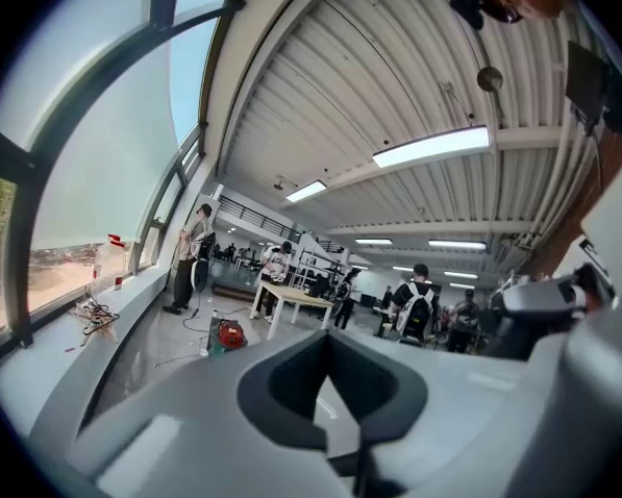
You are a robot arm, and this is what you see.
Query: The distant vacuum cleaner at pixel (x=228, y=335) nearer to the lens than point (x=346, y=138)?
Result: Yes.
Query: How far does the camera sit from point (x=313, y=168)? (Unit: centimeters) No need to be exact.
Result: 253 centimeters.
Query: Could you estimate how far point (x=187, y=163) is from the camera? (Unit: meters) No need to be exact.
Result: 2.04 meters.
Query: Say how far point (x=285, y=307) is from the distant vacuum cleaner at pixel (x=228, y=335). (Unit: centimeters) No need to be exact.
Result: 314 centimeters.
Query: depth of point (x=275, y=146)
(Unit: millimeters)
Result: 2244 millimeters.
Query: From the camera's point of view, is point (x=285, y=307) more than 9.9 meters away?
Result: No.
